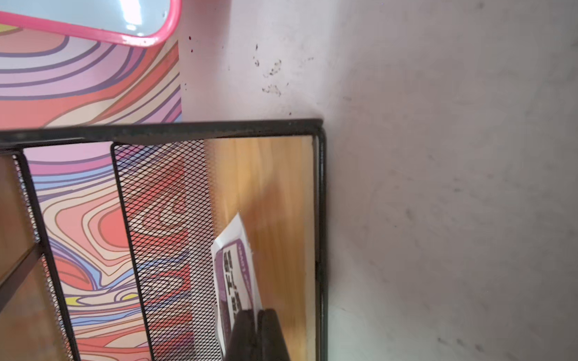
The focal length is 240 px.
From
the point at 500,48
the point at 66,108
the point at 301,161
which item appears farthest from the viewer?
the point at 66,108

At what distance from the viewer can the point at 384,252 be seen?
10.5 cm

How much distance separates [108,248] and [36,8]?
0.416m

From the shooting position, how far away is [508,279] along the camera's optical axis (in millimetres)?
74

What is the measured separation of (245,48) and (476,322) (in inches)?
7.29

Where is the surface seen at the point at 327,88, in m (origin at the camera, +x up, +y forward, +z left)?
(0.041, 0.117, -0.018)

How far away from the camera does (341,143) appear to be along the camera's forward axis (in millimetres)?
116

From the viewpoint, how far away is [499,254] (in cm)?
7.5

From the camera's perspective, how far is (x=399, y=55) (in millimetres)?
89

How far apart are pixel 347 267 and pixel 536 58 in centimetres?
9.6

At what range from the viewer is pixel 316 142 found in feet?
0.389

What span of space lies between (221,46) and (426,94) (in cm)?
17.9

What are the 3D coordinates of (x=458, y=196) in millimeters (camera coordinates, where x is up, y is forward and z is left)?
(-5, 80, -53)

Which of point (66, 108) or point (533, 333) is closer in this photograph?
point (533, 333)

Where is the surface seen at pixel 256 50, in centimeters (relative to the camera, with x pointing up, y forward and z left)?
(8.1, 16.0, 2.3)

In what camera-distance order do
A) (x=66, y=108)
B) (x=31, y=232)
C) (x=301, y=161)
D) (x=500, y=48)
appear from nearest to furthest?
(x=500, y=48) < (x=301, y=161) < (x=31, y=232) < (x=66, y=108)

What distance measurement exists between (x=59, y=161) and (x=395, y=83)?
450 millimetres

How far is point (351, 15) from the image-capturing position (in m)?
0.102

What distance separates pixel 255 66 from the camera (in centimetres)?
16.4

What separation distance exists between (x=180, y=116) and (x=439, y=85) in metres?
0.395

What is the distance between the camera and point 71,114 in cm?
31.0

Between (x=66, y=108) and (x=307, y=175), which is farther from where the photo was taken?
(x=66, y=108)

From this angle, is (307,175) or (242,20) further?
(242,20)
